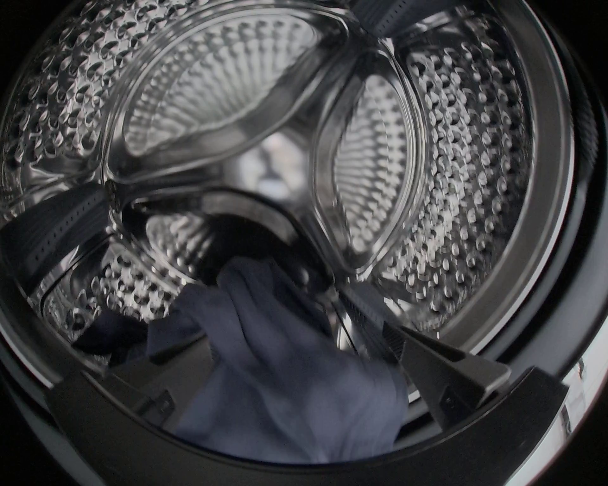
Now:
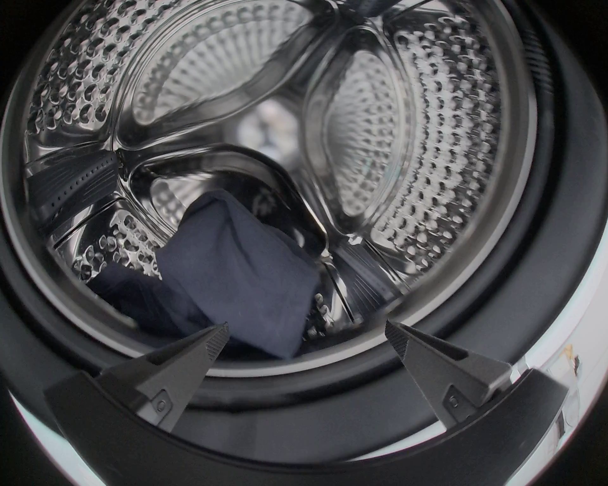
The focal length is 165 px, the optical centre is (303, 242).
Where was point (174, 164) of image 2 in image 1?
[171, 201]
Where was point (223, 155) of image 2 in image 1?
[224, 196]
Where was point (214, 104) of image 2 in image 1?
[214, 137]
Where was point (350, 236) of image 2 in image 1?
[356, 272]
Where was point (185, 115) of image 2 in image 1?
[182, 147]
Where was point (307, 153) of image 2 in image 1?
[315, 190]
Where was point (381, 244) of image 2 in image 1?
[390, 281]
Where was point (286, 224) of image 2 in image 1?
[291, 262]
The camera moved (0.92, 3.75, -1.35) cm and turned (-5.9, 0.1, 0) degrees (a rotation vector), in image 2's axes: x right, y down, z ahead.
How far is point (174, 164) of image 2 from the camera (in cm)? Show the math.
Match in image 1: (171, 201)
Lens distortion: too large to triangulate
Depth: about 17.9 cm
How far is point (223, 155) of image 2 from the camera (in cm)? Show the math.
Match in image 1: (224, 196)
Lens distortion: too large to triangulate
Depth: about 18.0 cm
